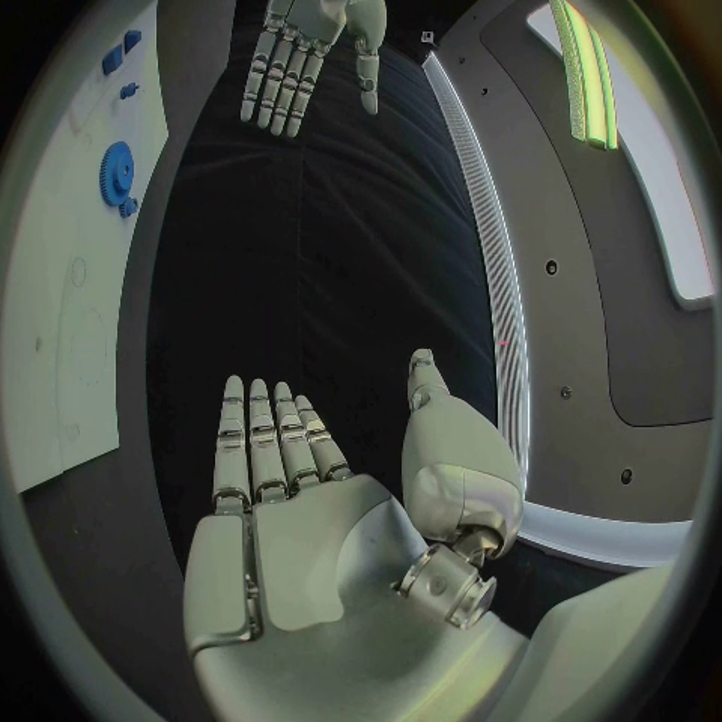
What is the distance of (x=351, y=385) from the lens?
0.656 m

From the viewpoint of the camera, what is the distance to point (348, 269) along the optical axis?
2.219 feet

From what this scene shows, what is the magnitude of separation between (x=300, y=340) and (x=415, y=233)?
26.68 inches

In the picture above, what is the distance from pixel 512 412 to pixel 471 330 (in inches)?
21.93

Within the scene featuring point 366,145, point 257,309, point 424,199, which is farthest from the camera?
point 424,199

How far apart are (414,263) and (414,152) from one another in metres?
0.663

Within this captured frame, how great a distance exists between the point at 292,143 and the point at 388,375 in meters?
0.815

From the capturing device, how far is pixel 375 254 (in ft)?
2.411

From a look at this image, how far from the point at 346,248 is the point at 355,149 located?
1.479 feet

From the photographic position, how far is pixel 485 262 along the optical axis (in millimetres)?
1177

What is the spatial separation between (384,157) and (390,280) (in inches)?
22.04

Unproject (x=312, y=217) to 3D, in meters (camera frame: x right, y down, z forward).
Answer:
(-0.147, -0.394, 0.622)

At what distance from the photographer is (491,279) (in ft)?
3.817

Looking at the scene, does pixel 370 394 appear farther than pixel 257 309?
Yes

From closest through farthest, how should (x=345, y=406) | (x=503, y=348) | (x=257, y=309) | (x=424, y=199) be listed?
(x=257, y=309)
(x=345, y=406)
(x=424, y=199)
(x=503, y=348)

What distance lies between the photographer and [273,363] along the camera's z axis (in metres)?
0.543

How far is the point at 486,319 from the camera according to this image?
1.133 meters

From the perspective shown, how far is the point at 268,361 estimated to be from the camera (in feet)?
1.758

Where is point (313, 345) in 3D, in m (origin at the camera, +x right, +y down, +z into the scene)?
(-0.125, -0.037, 0.606)

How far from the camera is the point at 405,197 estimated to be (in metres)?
0.846

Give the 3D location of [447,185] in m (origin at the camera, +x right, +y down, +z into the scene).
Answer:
(0.611, -0.925, 1.068)

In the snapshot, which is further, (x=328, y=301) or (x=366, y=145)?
(x=366, y=145)

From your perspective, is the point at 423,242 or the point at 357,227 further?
the point at 423,242
